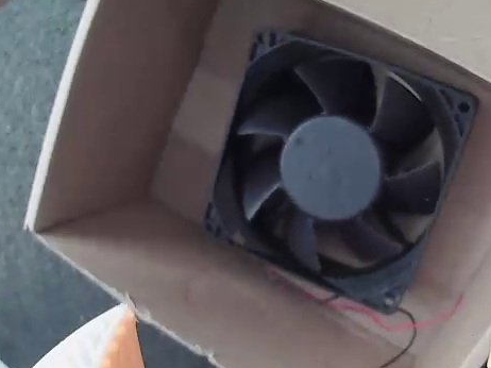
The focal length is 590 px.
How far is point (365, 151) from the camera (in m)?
0.221
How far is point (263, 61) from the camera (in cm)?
22.4
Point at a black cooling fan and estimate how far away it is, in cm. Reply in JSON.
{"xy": [338, 170], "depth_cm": 22.6}
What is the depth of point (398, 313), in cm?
26.7
